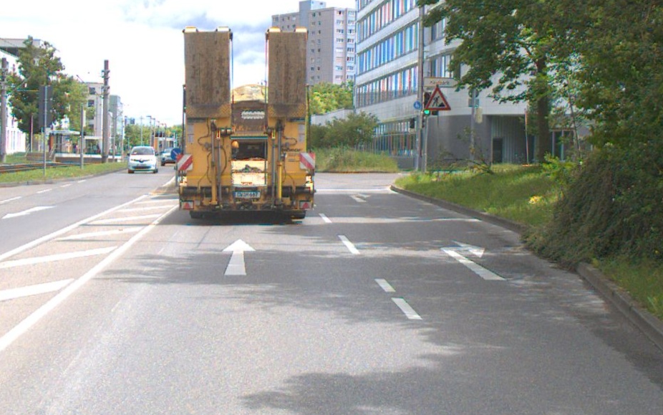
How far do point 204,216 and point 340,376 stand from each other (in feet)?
48.7

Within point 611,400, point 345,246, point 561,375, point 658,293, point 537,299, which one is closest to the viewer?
point 611,400

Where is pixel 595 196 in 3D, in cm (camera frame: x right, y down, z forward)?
(351, -14, 1566)

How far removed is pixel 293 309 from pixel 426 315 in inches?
47.3

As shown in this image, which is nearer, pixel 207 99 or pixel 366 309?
pixel 366 309

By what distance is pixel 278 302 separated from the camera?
429 inches

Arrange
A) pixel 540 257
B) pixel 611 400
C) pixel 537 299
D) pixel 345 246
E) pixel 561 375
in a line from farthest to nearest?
pixel 345 246, pixel 540 257, pixel 537 299, pixel 561 375, pixel 611 400

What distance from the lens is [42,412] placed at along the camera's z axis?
6.49 meters

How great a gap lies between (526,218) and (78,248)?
7.90 m

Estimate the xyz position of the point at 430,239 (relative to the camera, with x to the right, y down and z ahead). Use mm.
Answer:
(1512, 469, 17788)

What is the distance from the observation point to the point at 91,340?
343 inches

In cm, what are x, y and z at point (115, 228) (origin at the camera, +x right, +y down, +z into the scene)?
(-362, 33, 1925)

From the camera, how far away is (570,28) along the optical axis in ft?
47.1

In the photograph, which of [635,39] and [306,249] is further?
[306,249]

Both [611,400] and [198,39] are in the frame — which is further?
[198,39]

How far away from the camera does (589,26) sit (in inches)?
548

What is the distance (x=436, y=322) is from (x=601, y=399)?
9.22 ft

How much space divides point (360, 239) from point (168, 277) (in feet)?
18.4

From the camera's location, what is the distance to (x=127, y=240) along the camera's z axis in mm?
17128

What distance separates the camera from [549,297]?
39.2ft

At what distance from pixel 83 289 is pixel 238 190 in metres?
9.94

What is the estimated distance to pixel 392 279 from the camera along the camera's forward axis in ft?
42.1

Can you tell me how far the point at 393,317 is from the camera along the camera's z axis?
33.5 ft
